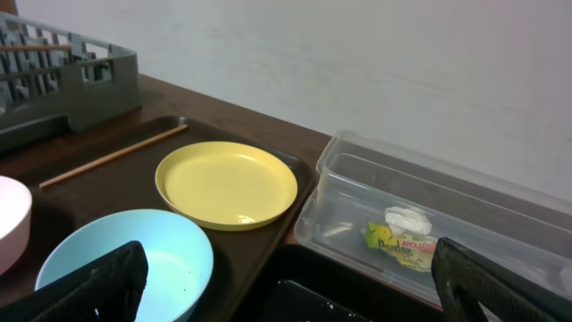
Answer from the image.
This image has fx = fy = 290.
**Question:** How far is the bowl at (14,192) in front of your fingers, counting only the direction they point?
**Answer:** Around 15.1 centimetres.

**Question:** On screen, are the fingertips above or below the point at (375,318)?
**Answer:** Above.

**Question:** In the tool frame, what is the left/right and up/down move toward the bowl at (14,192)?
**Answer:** 24.5 centimetres left, 6.5 centimetres down.

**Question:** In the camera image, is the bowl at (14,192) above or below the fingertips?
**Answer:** Above.

